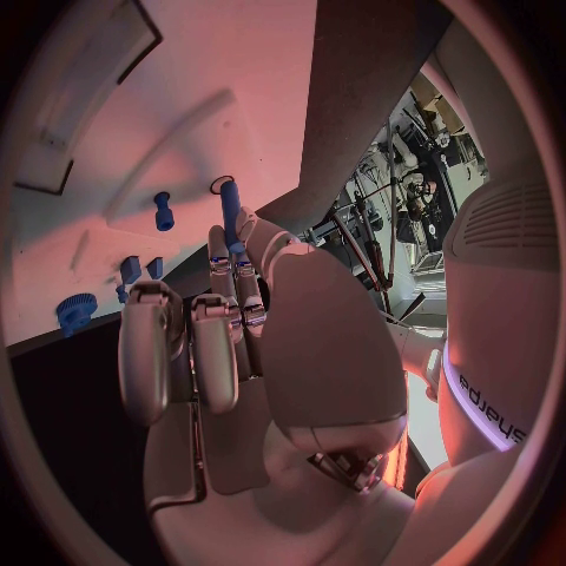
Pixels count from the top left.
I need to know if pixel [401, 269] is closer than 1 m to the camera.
no
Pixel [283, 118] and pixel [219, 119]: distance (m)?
~0.052 m
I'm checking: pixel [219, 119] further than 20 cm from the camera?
no
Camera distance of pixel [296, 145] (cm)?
~13.3 cm
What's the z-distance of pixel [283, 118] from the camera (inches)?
~3.8 in
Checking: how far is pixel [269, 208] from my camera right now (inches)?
~9.8 in
